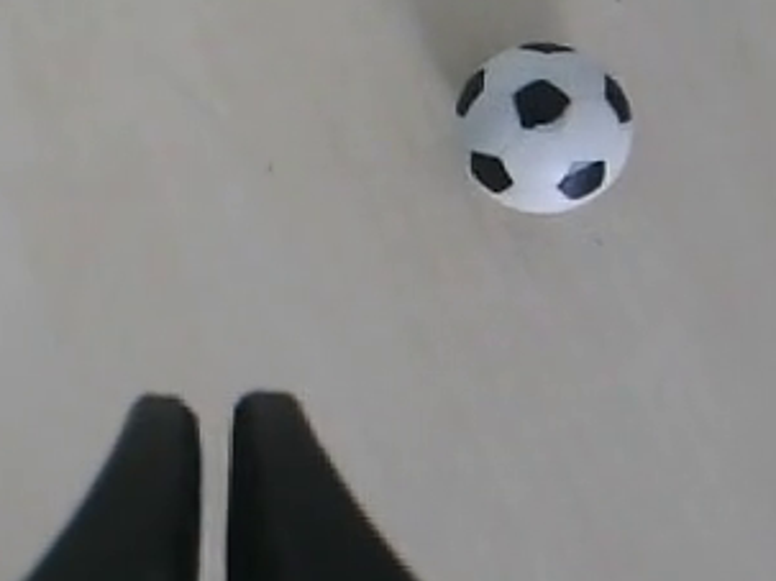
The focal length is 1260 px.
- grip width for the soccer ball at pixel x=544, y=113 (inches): 1.2
